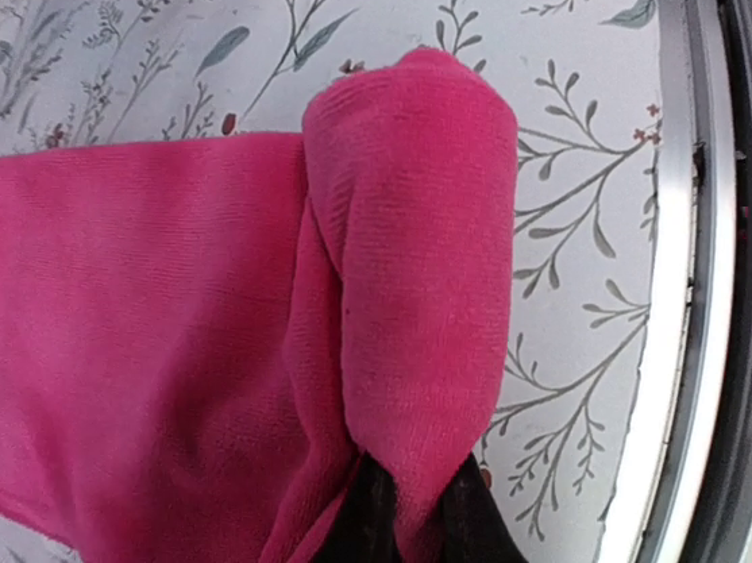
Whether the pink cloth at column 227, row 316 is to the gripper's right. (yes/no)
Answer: no
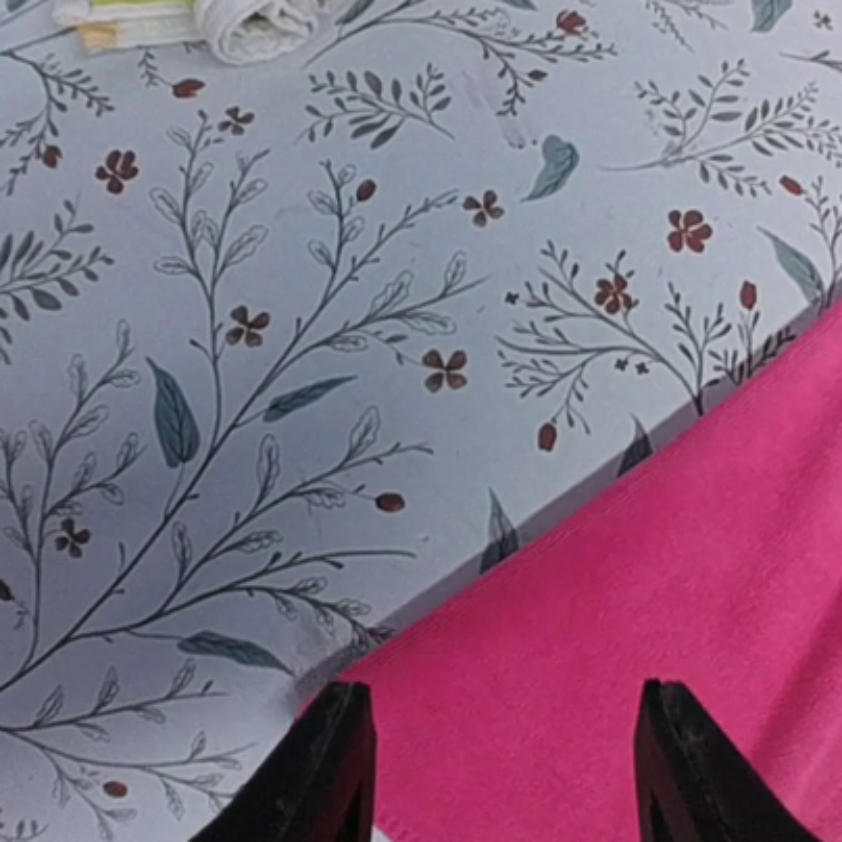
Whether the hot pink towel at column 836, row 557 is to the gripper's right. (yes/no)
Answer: yes
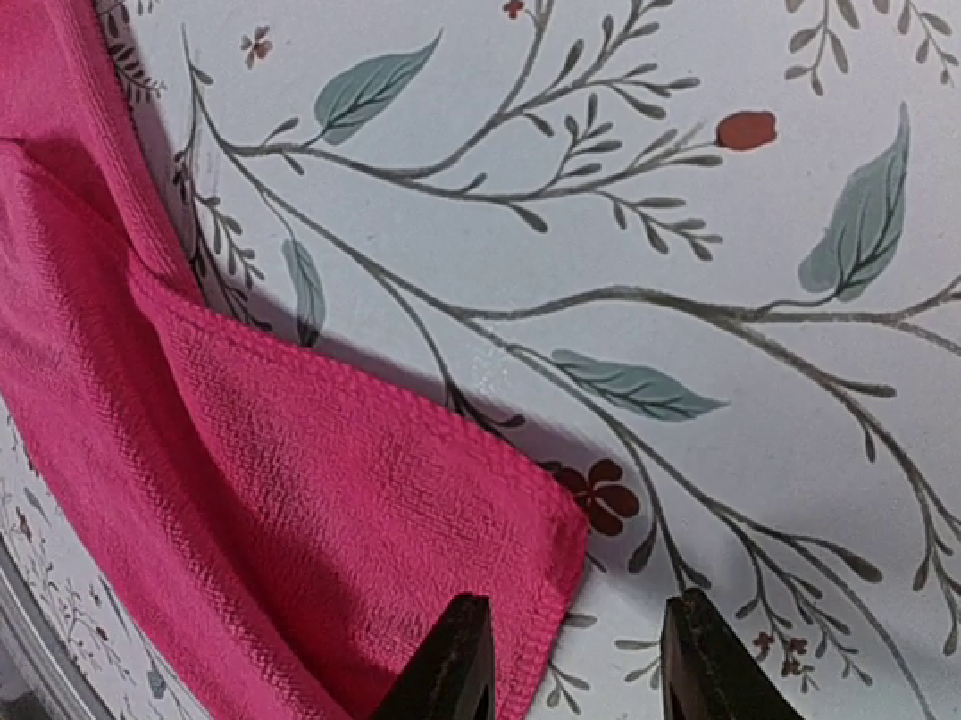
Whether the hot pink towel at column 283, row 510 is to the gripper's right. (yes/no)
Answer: no
